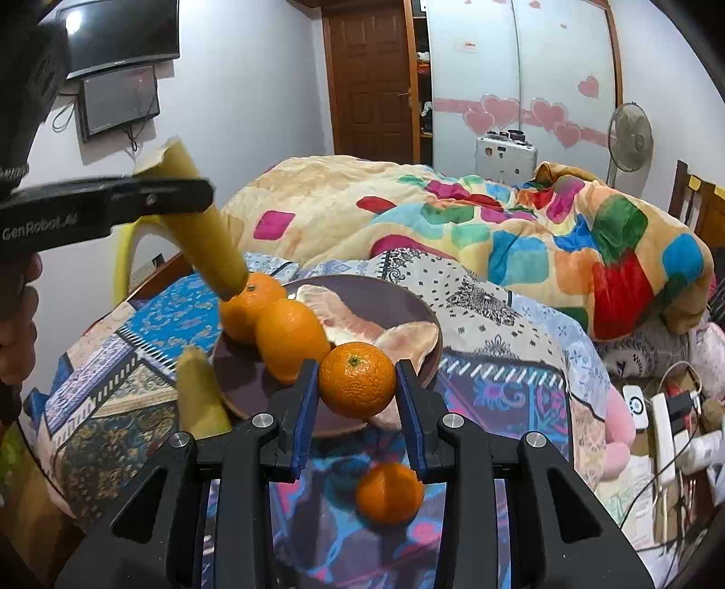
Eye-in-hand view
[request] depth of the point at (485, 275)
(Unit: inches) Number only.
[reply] 17
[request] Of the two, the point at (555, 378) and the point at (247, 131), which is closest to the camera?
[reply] point at (555, 378)
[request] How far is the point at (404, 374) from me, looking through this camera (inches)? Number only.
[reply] 4
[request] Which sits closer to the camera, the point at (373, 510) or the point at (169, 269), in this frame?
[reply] point at (373, 510)
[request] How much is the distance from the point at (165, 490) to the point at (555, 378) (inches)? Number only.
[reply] 10
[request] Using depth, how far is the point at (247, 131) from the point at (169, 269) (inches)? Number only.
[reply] 54
